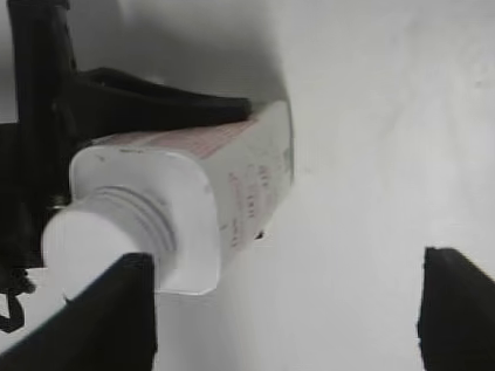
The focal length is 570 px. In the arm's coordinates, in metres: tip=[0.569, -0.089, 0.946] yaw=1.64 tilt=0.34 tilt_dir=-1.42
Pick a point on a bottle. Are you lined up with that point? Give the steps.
Bottle: at (228, 189)
Where the gripper would land: (401, 80)
Error right in the picture ≈ -0.050 m
Error up in the picture ≈ -0.023 m
Picture right, in the arm's axes = (cos(yaw), sin(yaw)) = (cos(1.64), sin(1.64)) = (-0.069, 0.998)
Picture up, in the arm's axes = (-sin(yaw), cos(yaw)) = (-0.998, -0.069)
Move = error right × picture right + error up × picture up = -0.050 × (-0.069, 0.998) + (-0.023) × (-0.998, -0.069) = (0.026, -0.048) m
New position = tip + move = (0.569, -0.089) + (0.026, -0.048) = (0.595, -0.137) m
Length of the move = √(0.026² + (-0.048)²) = 0.055 m
Lined up (within 0.02 m)? 0.055 ≥ 0.02, so no
